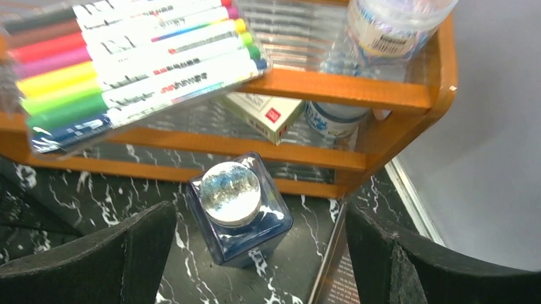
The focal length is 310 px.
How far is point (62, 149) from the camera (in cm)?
17.4
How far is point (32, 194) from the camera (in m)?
0.465
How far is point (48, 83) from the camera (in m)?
0.181
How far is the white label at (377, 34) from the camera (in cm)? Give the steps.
True span ≈ 4.5 cm
Edge pixels: (348, 17), (407, 52)
Apparent span = sqrt((407 - 348)^2 + (52 - 17)^2) = 69 px
Depth = focal length * true span / apparent span = 310 * 4.5 / 69 = 20.2 cm
